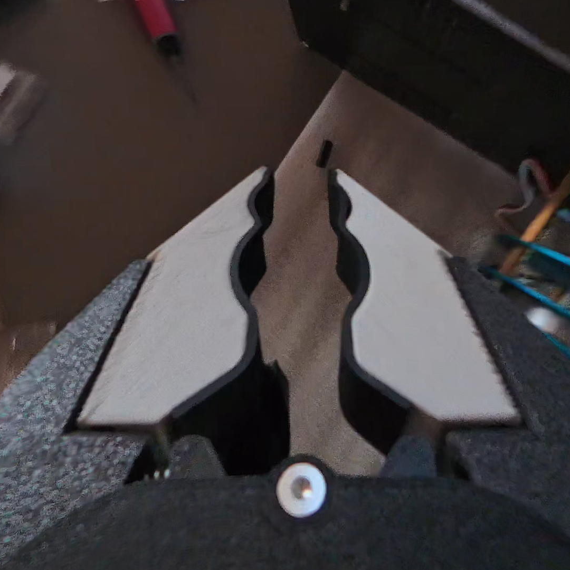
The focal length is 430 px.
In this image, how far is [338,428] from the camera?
24.9 centimetres

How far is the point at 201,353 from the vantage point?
7.7 cm

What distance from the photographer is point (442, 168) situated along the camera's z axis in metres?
0.242

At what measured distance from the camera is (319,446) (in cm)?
24.9

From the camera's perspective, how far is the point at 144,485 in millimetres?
58

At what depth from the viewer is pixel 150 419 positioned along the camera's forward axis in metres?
0.069

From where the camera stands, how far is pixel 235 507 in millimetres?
55

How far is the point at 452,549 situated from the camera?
0.051 metres

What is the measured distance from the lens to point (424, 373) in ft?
0.236
